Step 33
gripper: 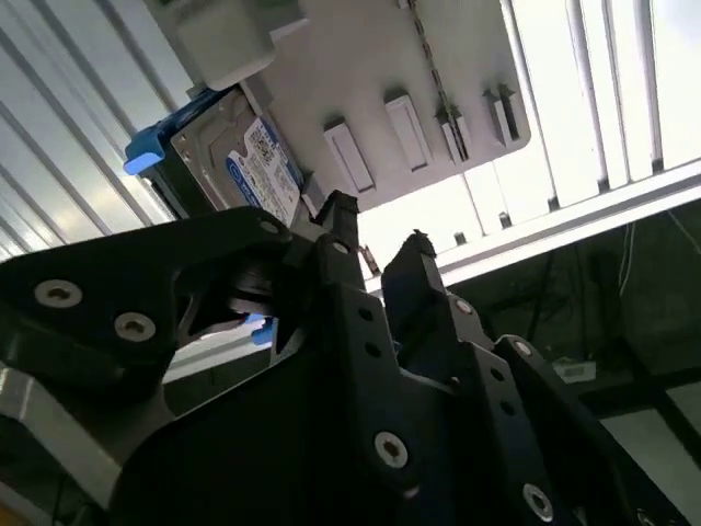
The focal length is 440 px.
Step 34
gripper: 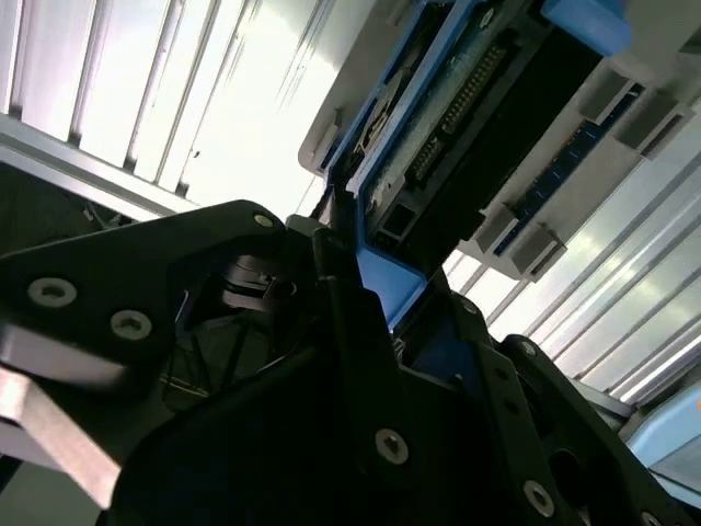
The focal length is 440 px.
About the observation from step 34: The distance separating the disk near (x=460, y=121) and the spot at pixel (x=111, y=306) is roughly 8.2 centimeters.
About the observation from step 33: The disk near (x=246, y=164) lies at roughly 23.8 centimeters from the camera.
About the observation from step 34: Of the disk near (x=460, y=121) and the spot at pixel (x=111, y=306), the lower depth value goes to the spot at pixel (x=111, y=306).
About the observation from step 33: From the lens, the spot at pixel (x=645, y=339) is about 148.5 centimeters away.
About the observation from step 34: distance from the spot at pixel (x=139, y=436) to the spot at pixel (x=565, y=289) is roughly 37.4 centimeters
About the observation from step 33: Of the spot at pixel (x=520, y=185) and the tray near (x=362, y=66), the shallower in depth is the tray near (x=362, y=66).
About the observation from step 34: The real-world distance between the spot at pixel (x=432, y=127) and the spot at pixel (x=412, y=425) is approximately 7.2 centimeters.
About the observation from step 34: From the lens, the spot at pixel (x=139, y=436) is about 6.0 centimeters away.
